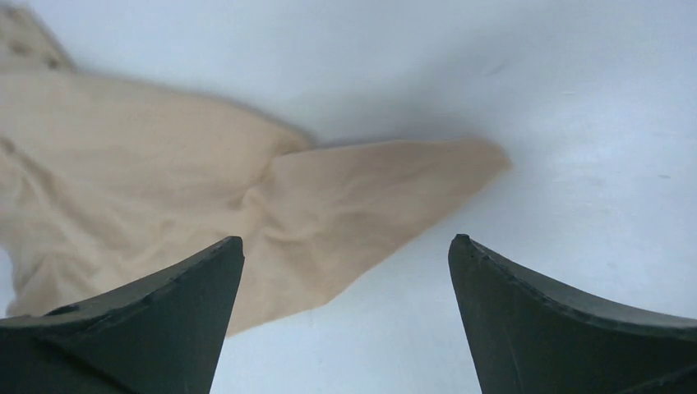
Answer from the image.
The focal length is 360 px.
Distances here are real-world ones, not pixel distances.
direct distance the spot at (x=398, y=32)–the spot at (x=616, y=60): 5.1 inches
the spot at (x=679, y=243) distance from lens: 7.9 inches
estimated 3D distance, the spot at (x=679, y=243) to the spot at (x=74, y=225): 21.5 inches
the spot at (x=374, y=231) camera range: 10.6 inches
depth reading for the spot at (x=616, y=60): 7.8 inches
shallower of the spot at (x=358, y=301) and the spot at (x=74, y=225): The spot at (x=358, y=301)
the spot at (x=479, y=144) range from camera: 9.1 inches
